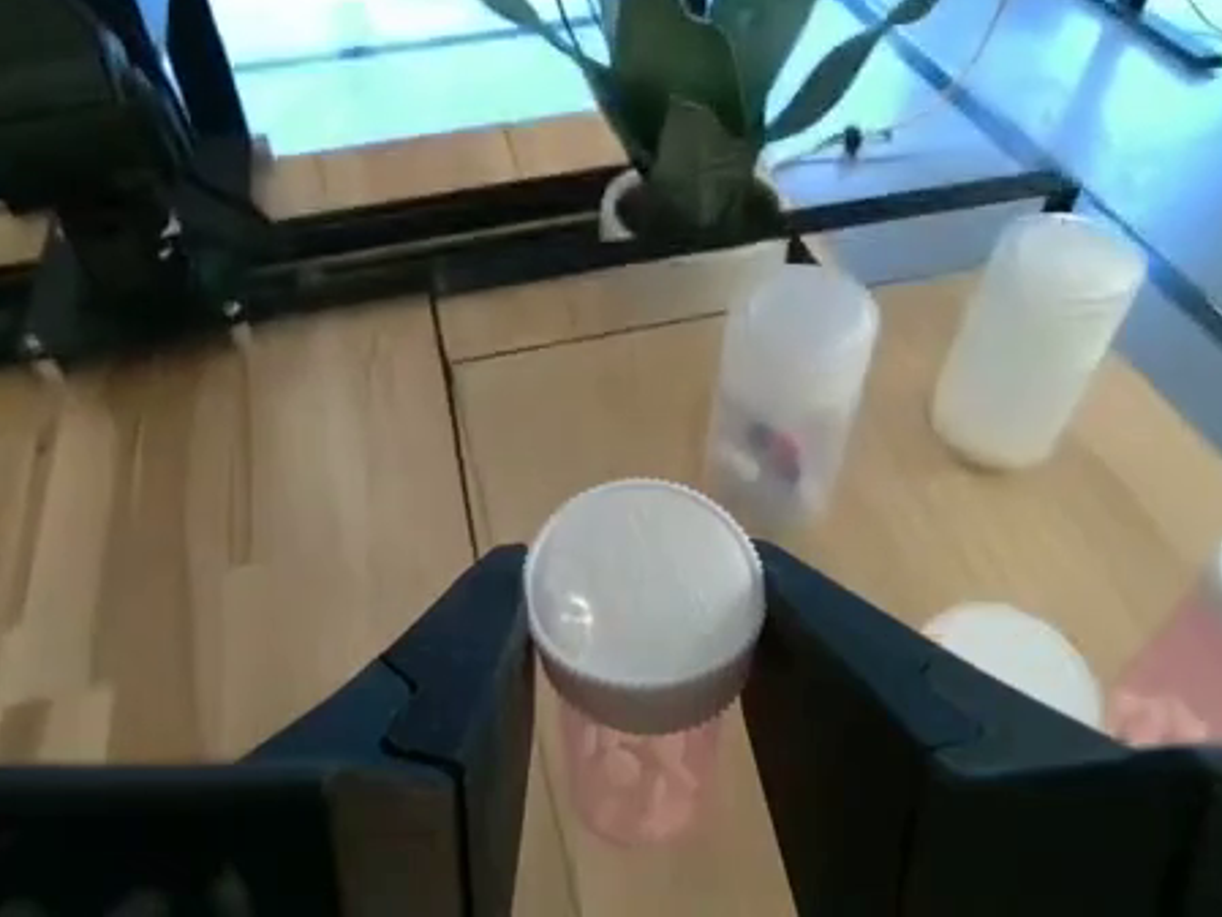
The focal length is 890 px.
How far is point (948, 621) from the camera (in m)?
0.14
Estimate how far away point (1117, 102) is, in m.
2.34
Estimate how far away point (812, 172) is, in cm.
218.9
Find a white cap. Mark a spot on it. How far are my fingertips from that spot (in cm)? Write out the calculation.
Where the fingertips would meet: at (641, 580), depth ≈ 10.9 cm
White cap: at (643, 567), depth ≈ 9.2 cm
Forward = object depth − fingertip depth = 9.2 − 10.9 = -1.7 cm
Right of the fingertips ≈ -0.1 cm
Down from the fingertips ≈ -0.4 cm
Distance = √(forward² + right² + down²) = √((-1.7)² + (-0.1)² + (-0.4)²) = 1.7 cm
